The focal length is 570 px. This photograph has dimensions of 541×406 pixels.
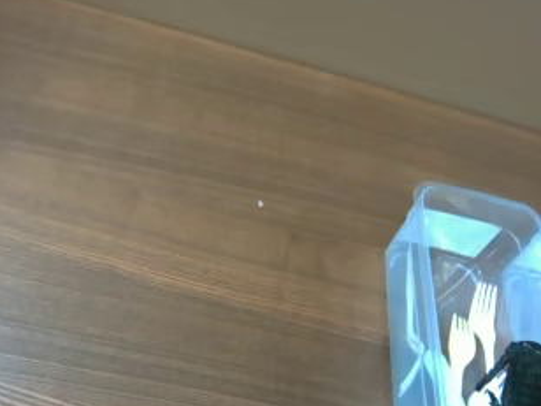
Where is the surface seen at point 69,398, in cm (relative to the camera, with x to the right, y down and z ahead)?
(-16.1, 15.5, 45.6)

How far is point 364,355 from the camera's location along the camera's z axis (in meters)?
0.544

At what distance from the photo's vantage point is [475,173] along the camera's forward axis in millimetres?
734

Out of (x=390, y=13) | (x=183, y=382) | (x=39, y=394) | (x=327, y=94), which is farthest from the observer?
(x=327, y=94)

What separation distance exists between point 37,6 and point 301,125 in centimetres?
38.5

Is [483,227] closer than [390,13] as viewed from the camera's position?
Yes

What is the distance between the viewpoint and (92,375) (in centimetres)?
47.1

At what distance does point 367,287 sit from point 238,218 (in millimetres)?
150

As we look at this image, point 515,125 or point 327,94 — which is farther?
point 515,125

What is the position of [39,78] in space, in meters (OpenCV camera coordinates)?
(-0.274, -0.148, 0.651)

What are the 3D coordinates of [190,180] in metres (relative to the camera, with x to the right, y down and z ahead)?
(-0.087, -0.025, 0.617)

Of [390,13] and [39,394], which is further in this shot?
[390,13]

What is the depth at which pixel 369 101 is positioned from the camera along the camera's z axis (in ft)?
2.534

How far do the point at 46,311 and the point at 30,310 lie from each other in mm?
13

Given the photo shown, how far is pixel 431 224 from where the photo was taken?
0.596 metres

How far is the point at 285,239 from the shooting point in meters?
0.602

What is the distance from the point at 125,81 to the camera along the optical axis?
68.1cm

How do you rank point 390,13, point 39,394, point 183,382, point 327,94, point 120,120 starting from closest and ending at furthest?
point 39,394, point 183,382, point 120,120, point 390,13, point 327,94

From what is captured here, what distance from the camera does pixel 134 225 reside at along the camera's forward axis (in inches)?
22.22

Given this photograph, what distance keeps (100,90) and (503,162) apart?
520 mm

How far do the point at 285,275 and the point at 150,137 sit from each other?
0.218 m

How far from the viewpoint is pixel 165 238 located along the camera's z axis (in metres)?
0.565

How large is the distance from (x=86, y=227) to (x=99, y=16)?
0.340 meters
